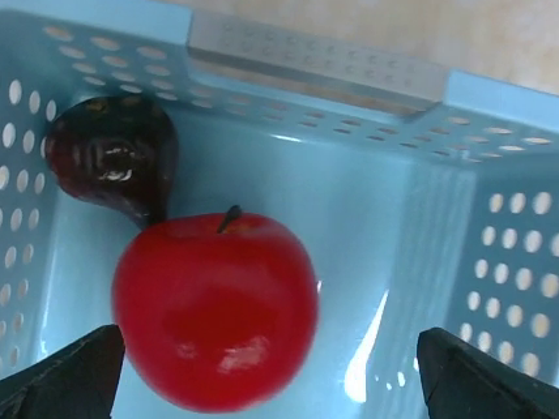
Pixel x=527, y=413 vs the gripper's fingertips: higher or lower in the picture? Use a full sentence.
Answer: Pixel x=527, y=413 is lower in the picture.
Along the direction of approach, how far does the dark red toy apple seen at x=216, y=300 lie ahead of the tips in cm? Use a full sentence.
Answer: The gripper's remaining advance to be level with the dark red toy apple seen at x=216, y=300 is 2.1 centimeters.
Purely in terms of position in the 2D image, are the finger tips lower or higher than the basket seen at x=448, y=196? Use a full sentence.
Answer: In the 2D image, the finger tips appear lower than the basket seen at x=448, y=196.
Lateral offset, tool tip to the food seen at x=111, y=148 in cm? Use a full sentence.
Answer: The lateral move that lines the hand up with the food seen at x=111, y=148 is 5.9 centimeters to the left.
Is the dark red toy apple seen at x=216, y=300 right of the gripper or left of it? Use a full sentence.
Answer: To center on the dark red toy apple seen at x=216, y=300, the arm must translate left.
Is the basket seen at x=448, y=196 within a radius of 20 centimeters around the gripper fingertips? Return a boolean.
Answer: true
